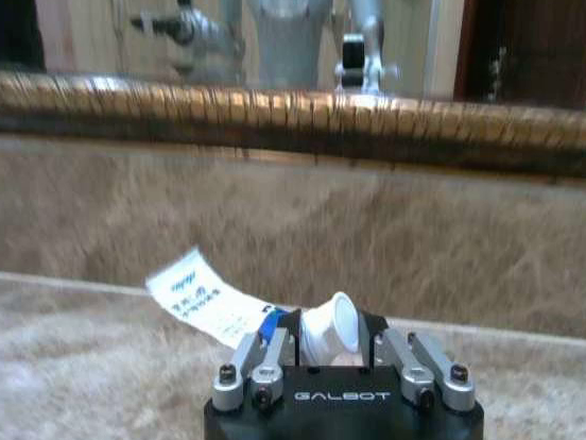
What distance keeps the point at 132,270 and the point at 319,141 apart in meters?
0.24

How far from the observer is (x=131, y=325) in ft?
1.19

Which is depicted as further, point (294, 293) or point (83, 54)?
point (83, 54)

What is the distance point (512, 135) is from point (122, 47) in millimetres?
2351

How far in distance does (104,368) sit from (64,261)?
15.1 centimetres

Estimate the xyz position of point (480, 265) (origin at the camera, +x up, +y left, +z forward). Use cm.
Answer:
(-3.4, -18.8, 33.6)

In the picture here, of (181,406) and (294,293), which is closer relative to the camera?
(181,406)

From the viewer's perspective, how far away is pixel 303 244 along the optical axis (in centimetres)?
36.3

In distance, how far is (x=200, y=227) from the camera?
0.38m

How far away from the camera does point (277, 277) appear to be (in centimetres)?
37.5

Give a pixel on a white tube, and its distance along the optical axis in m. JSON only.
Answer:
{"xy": [329, 328], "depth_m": 0.196}

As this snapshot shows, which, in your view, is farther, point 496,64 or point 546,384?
point 496,64

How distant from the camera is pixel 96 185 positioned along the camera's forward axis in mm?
388

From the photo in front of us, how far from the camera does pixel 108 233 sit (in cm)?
39.8

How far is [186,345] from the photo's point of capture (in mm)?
338

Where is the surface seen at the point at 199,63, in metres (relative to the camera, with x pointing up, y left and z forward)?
(0.356, 0.283, 1.058)

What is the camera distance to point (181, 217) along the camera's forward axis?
0.38 m

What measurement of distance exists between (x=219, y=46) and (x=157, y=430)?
3.495 feet
